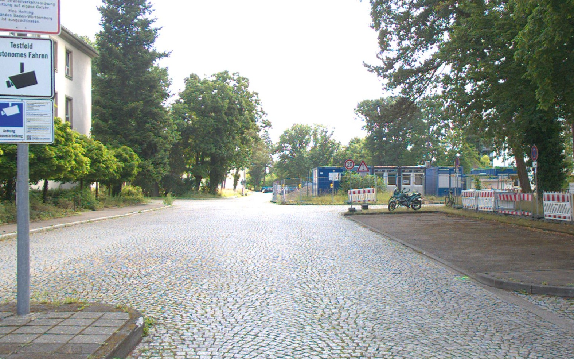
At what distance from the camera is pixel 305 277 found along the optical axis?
1019 cm

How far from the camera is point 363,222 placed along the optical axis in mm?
26874

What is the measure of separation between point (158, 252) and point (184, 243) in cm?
229

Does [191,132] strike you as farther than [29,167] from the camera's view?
Yes

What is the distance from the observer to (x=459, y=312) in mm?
7498

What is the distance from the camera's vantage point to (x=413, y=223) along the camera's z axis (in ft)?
82.8

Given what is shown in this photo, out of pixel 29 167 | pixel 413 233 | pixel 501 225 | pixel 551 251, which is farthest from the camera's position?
pixel 29 167

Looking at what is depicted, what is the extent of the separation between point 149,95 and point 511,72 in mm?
33912

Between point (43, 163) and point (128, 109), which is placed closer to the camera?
point (43, 163)

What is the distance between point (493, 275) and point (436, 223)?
46.9 feet

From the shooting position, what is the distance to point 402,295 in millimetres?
8753

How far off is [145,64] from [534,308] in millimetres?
41931

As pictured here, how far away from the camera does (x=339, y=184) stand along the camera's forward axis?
51.9 metres

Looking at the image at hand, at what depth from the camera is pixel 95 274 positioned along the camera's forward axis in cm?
1006

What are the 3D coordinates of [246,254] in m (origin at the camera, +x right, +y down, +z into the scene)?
(-0.93, 1.63, 13.48)

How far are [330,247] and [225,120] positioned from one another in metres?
65.0

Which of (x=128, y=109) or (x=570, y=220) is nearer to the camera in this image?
(x=570, y=220)

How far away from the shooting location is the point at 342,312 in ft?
23.9

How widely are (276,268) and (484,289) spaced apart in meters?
3.86

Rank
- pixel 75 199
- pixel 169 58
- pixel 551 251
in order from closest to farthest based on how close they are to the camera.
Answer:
pixel 551 251
pixel 75 199
pixel 169 58

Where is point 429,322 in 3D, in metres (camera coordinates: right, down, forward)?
(1.68, 1.61, 6.86)

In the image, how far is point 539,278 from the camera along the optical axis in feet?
31.0

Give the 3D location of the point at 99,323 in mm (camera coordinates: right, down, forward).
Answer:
(-1808, 1322, 5768)
